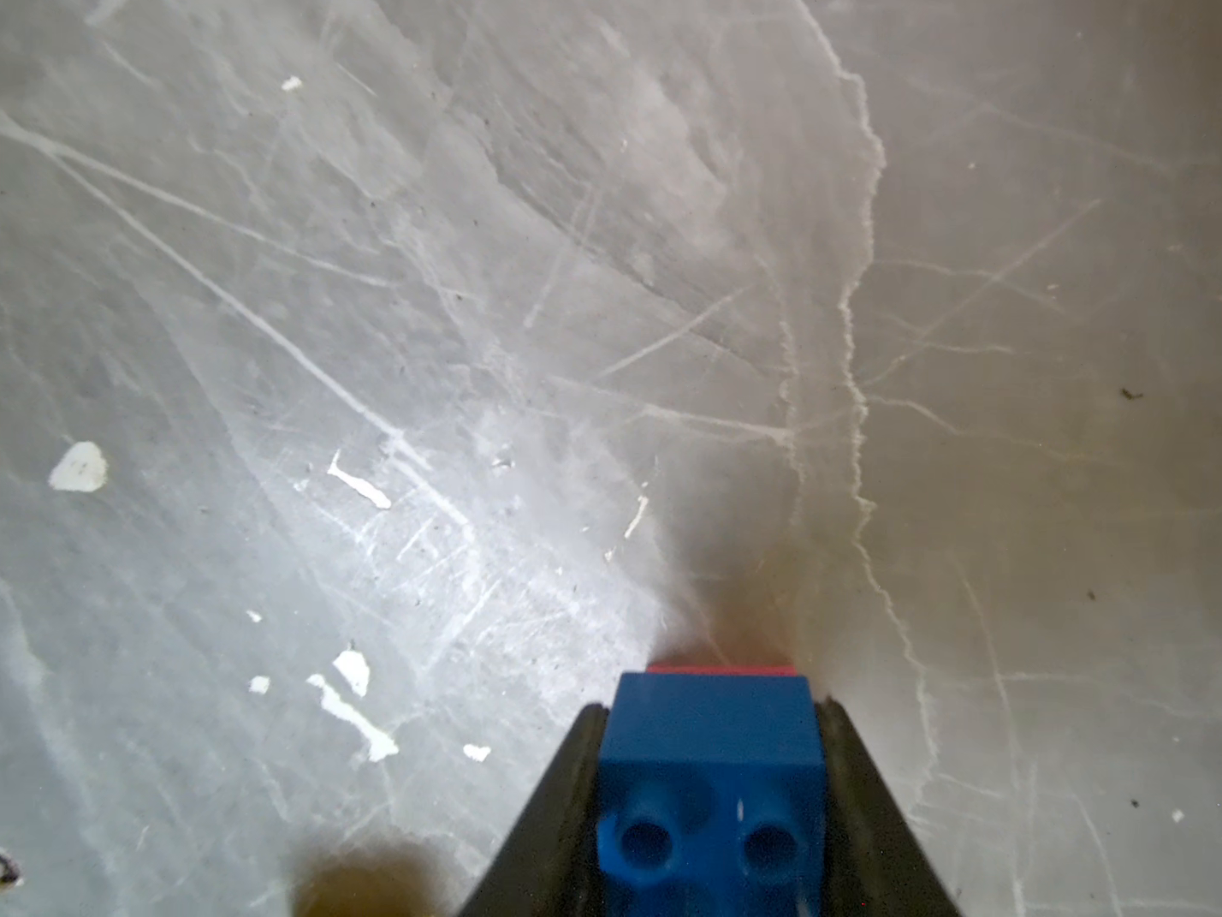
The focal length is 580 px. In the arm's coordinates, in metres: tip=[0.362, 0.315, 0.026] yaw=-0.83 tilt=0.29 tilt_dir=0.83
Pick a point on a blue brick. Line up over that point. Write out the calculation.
Blue brick: pixel (713, 748)
Spot straight below the gripper: (701, 734)
Offset right in the image: about 0.002 m
Offset up in the image: about 0.014 m, ignoring height (the point only appears below the landing spot because of the viewpoint)
Image right, in the arm's axes = (cos(yaw), sin(yaw)) = (cos(-0.83), sin(-0.83)) = (0.675, -0.738)
Image up, in the arm's axes = (-sin(yaw), cos(yaw)) = (0.738, 0.675)
Move = offset right * image right + offset up * image up = 0.002 * (0.675, -0.738) + 0.014 * (0.738, 0.675) = (0.012, 0.008) m
Target = tip + move = (0.362, 0.315) + (0.012, 0.008) = (0.374, 0.323) m
Distance to move = sqrt(0.012^2 + 0.008^2) = 0.014 m
Already lined up (within 0.02 m)? 0.014 < 0.02, so yes
